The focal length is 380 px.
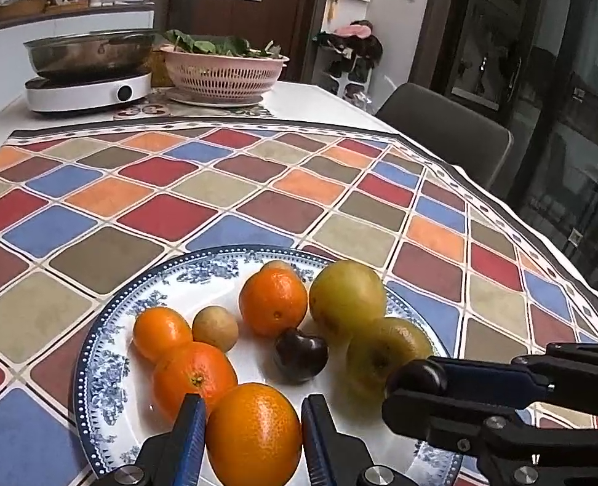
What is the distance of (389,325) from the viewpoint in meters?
0.18

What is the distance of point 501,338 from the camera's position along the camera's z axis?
0.907ft

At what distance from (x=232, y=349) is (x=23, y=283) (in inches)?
6.36

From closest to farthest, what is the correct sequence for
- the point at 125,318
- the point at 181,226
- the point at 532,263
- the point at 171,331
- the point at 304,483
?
the point at 304,483 → the point at 171,331 → the point at 125,318 → the point at 181,226 → the point at 532,263

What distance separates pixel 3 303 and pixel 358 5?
2437 millimetres

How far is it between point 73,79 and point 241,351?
1.938 feet

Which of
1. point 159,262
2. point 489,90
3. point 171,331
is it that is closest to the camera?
point 171,331

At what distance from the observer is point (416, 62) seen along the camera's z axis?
1.74 m

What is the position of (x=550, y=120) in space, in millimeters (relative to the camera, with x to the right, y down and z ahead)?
(981, -516, 1184)

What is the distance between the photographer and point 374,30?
6.557 ft

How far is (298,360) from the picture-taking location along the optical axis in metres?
0.19

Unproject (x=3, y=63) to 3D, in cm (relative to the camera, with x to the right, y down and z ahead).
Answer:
(-128.3, -91.6, 119.9)

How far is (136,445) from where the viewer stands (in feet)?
0.46

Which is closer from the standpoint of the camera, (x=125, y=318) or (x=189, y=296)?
(x=125, y=318)

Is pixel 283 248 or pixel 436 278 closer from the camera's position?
pixel 283 248

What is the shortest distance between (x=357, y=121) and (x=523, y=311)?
0.58 metres

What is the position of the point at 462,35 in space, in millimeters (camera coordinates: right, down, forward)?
(869, -1111, 1633)

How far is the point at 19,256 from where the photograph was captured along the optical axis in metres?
0.24

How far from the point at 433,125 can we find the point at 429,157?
15.6cm

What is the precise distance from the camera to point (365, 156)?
1.888 feet

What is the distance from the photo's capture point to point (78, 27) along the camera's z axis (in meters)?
1.31

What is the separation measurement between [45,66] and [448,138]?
0.79 meters

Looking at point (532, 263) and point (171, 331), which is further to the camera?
point (532, 263)
